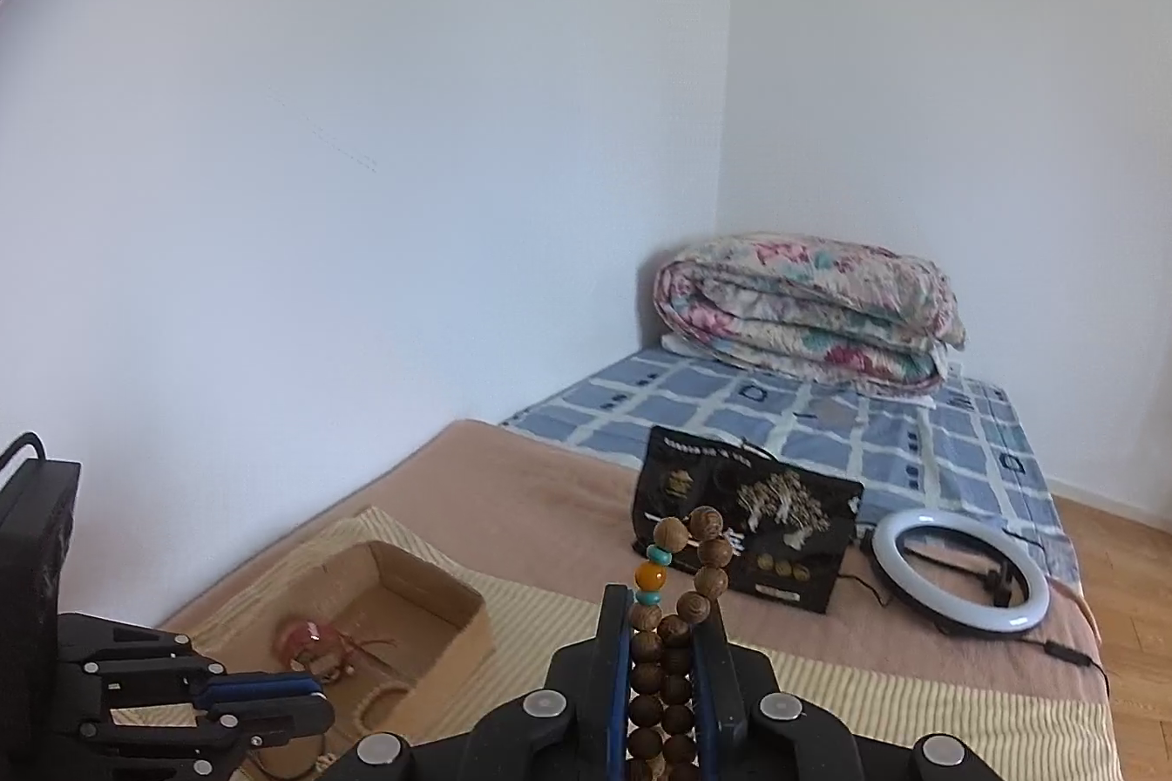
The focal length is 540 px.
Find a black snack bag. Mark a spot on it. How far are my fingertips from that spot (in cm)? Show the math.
Where the fingertips would meet: at (654, 609), depth ≈ 12.9 cm
Black snack bag: at (789, 518), depth ≈ 52.9 cm
Ahead = object depth - fingertip depth = 52.9 - 12.9 = 40.0 cm
Right of the fingertips ≈ 14.0 cm
Down from the fingertips ≈ 2.1 cm
Total distance = sqrt(ahead^2 + right^2 + down^2) = sqrt(40.0^2 + 14.0^2 + 2.1^2) = 42.4 cm
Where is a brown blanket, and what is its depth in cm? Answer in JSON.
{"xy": [523, 510], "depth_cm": 67.3}
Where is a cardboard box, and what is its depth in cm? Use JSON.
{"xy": [421, 628], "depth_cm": 46.8}
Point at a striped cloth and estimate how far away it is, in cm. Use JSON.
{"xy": [1055, 750], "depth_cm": 34.0}
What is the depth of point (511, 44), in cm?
66.0
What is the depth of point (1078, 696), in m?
0.398
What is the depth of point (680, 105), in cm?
121.3
